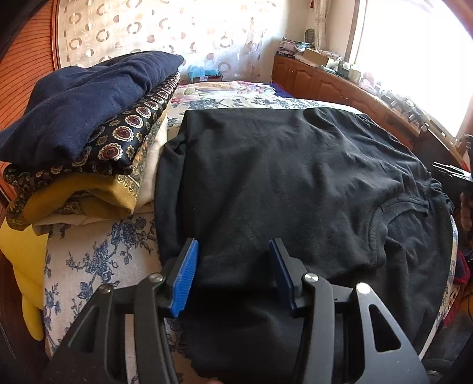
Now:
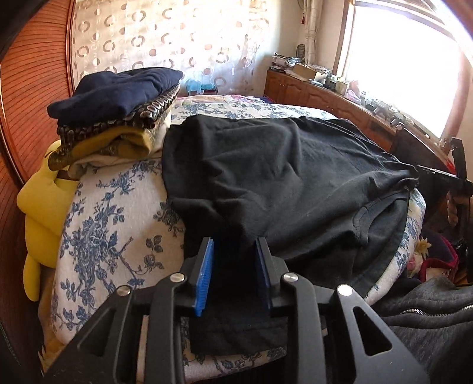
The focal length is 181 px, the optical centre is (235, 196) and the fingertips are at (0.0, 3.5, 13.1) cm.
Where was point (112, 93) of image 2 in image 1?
[53, 113]
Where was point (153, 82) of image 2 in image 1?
[132, 75]
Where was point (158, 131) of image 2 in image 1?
[145, 164]
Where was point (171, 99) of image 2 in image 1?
[165, 100]
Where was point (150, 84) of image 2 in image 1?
[127, 79]
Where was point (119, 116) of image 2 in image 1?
[64, 160]
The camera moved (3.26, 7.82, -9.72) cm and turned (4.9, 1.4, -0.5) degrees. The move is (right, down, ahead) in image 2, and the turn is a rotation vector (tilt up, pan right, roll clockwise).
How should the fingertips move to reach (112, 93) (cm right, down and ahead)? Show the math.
Same point in image 1: (53, 113)
Lens distortion: too large to triangulate
Depth ≈ 15.7 cm
Right of the camera ≈ -15.0 cm
Down from the camera ≈ -12.5 cm
From the fingertips = (right, down, depth) - fingertips = (-15.0, -12.5, 15.7) - (0.0, 3.5, 13.1) = (-15.0, -16.0, 2.6) cm
Between the fingers? no
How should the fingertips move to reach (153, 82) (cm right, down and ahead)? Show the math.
Same point in image 1: (132, 75)
Lens distortion: too large to triangulate
Depth ≈ 22.6 cm
Right of the camera ≈ -13.0 cm
Down from the camera ≈ -18.1 cm
From the fingertips = (right, down, depth) - fingertips = (-13.0, -18.1, 22.6) - (0.0, 3.5, 13.1) = (-13.0, -21.6, 9.5) cm
Between the fingers? no
